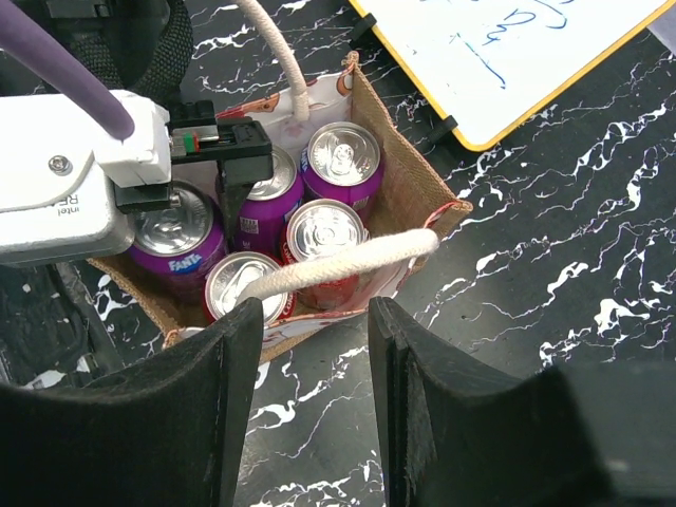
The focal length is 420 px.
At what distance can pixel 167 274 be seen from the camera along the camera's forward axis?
0.269 metres

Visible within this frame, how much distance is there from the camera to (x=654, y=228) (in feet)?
1.412

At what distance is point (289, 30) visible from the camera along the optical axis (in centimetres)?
47.8

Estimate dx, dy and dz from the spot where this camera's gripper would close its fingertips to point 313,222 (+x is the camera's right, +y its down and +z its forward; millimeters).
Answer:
(-10, -41, 143)

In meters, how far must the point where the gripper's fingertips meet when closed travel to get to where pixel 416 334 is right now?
0.053

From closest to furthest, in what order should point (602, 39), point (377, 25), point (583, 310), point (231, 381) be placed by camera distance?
1. point (231, 381)
2. point (602, 39)
3. point (583, 310)
4. point (377, 25)

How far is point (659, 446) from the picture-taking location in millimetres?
31

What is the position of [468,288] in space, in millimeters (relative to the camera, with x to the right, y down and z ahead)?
(126, 31, 403)

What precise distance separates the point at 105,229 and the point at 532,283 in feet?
1.279

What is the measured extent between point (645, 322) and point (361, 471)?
30.9 centimetres

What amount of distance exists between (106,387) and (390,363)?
0.068 meters

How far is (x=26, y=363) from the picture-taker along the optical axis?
0.367 metres

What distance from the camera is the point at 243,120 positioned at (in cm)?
22.0

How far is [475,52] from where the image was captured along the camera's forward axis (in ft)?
1.333

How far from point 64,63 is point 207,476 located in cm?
8.8

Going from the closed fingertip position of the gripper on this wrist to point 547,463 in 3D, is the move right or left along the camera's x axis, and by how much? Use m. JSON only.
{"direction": "right", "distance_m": 0.029}

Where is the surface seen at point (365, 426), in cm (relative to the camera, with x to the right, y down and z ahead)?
(2.4, 14.9, 36.5)

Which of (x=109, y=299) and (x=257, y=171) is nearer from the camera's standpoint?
(x=257, y=171)

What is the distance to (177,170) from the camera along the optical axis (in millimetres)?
283

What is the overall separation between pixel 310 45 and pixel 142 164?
0.424m

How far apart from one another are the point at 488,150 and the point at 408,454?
417mm

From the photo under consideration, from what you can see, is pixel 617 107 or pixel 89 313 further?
pixel 617 107

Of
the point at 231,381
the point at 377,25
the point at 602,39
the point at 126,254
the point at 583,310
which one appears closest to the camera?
the point at 231,381

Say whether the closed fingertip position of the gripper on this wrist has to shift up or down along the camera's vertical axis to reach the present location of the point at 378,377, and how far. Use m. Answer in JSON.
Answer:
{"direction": "down", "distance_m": 0.022}

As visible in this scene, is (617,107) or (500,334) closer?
(500,334)

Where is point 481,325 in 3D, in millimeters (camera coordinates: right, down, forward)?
(135, 65, 394)

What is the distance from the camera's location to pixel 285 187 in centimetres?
29.7
